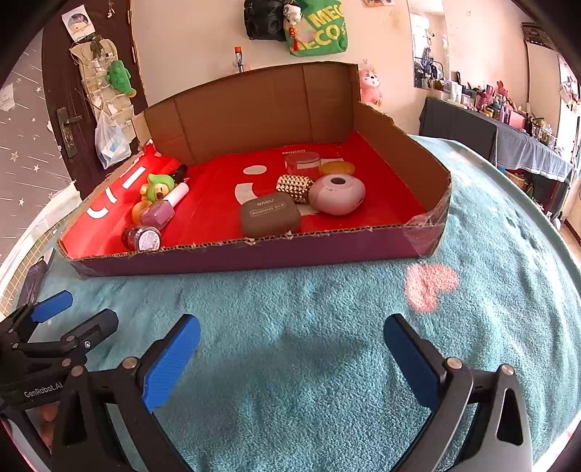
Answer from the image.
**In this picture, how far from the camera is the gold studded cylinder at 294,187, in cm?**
roughly 19.7 centimetres

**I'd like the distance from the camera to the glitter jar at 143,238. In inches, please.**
roughly 6.8 inches

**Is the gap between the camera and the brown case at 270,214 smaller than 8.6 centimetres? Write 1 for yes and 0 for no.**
0

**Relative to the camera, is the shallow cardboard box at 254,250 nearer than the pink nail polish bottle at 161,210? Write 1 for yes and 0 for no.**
1

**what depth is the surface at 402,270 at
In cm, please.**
roughly 14.5 centimetres

